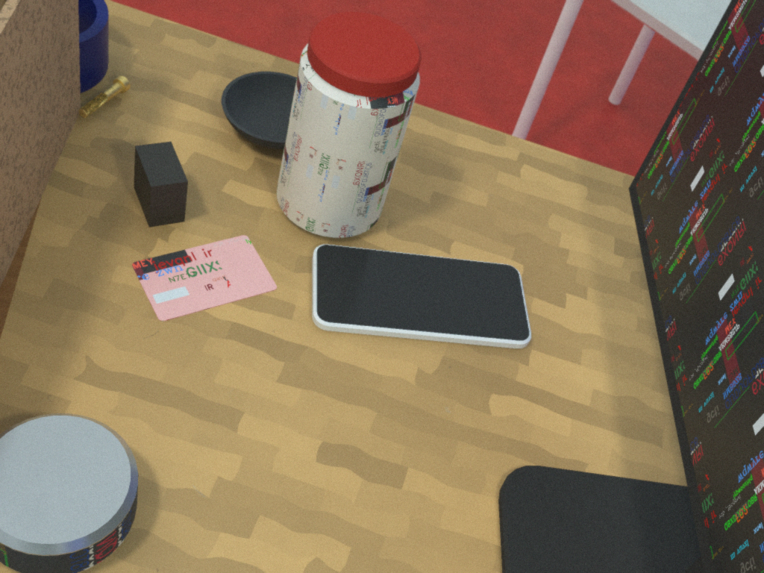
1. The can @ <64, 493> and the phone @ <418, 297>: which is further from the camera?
the phone
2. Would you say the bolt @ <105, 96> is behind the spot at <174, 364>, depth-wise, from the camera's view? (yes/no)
yes
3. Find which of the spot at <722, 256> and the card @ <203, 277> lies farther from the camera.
the card @ <203, 277>
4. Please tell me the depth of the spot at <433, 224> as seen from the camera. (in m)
about 0.763 meters
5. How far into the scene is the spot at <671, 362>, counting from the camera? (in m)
about 0.590 meters
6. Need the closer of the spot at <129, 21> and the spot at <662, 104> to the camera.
the spot at <129, 21>
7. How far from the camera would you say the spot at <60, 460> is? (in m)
about 0.533 meters
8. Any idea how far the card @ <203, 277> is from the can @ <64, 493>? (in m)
about 0.201 meters
